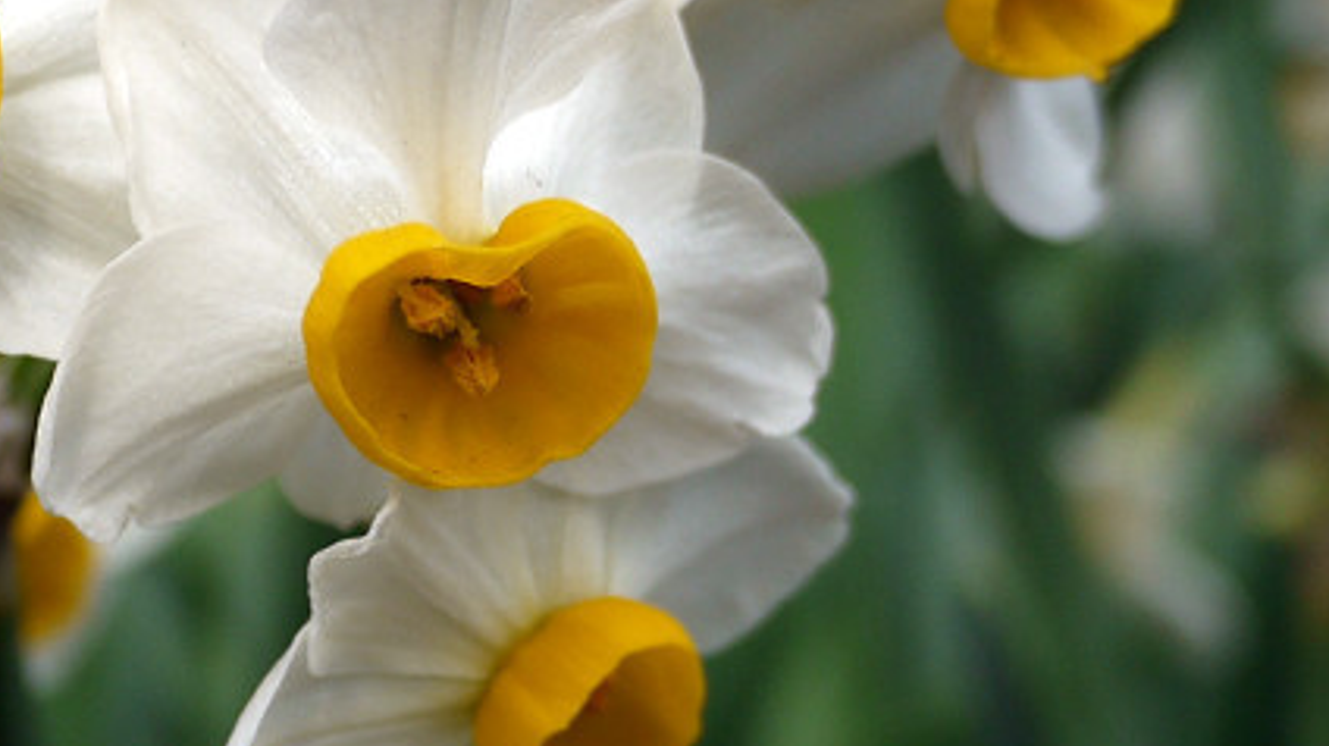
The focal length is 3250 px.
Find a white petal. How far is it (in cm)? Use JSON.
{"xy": [481, 45], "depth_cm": 15.6}
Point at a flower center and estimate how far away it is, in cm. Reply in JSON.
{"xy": [481, 343], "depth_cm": 15.9}
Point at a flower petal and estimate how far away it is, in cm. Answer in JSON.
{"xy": [180, 383], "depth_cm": 15.8}
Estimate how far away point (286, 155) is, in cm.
15.9
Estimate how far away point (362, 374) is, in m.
0.155
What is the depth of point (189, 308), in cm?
15.7
